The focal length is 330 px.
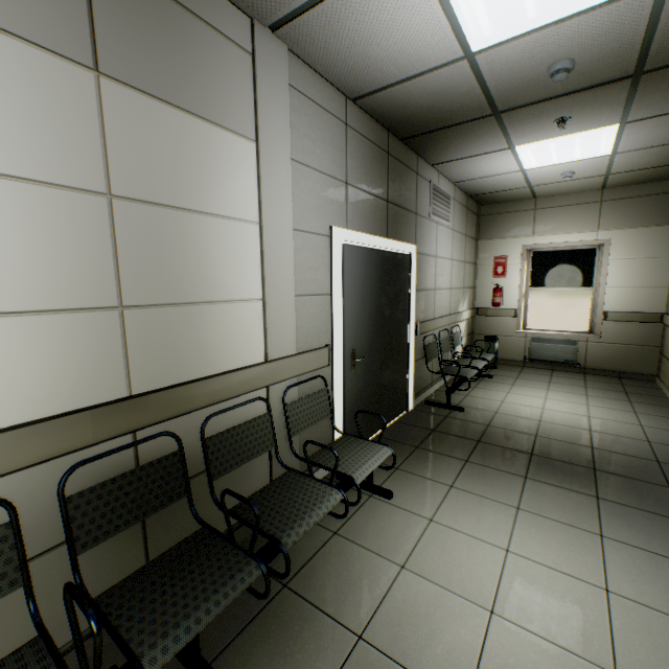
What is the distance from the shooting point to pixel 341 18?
6.61ft

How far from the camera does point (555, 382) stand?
5.79 metres

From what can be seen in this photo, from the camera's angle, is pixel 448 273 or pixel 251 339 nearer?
pixel 251 339

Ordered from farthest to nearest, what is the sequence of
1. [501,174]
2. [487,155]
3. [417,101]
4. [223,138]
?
1. [501,174]
2. [487,155]
3. [417,101]
4. [223,138]

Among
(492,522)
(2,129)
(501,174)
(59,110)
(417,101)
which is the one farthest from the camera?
(501,174)

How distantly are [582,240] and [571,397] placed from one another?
3.00 meters

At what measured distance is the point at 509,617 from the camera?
172cm

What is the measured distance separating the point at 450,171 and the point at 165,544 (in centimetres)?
526

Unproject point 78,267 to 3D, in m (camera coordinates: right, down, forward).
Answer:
(-1.09, -0.29, 1.42)

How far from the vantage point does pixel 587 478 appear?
2.94m

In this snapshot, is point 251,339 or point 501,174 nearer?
point 251,339

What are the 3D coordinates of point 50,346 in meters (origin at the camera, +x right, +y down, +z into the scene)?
(-1.16, 0.05, 1.37)

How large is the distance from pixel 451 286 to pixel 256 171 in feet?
14.4

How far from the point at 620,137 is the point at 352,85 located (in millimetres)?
3247

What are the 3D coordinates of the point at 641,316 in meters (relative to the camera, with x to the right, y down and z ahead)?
(5.23, -0.31, 5.70)

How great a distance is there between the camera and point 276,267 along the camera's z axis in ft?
7.61

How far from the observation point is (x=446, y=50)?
230 cm

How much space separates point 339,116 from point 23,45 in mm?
2131

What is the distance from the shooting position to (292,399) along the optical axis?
101 inches

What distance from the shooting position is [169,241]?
68.2 inches

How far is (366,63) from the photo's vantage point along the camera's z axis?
2.43 meters

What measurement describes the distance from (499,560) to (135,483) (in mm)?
2143

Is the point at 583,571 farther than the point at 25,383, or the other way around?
the point at 583,571
